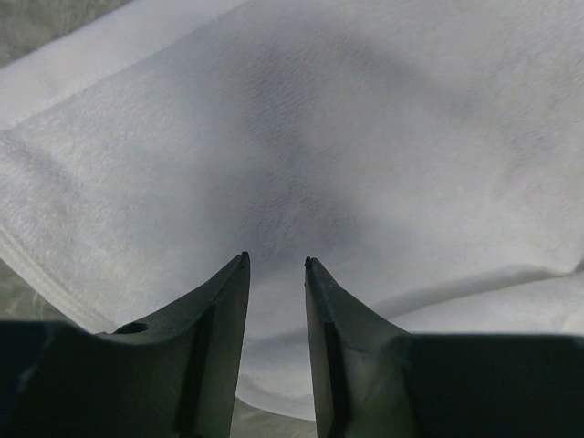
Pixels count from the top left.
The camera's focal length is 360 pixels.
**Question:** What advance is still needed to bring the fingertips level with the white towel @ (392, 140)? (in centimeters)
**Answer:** about 5.0 centimeters

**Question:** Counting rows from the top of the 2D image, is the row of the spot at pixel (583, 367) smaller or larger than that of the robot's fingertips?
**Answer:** larger

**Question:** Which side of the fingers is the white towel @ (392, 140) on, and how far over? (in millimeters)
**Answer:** right 51 millimeters

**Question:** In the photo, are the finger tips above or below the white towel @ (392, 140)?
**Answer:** below

